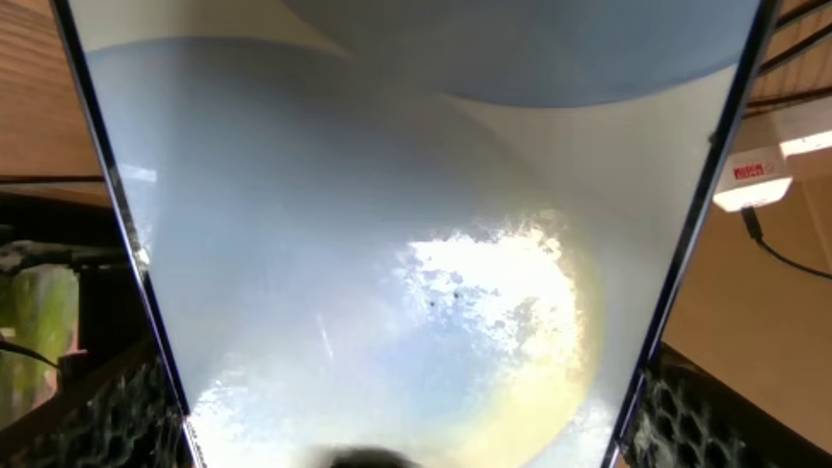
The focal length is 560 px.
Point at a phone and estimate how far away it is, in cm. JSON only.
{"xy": [410, 66], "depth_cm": 6.3}
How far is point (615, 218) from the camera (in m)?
0.07
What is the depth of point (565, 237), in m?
0.07
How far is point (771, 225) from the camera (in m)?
0.72
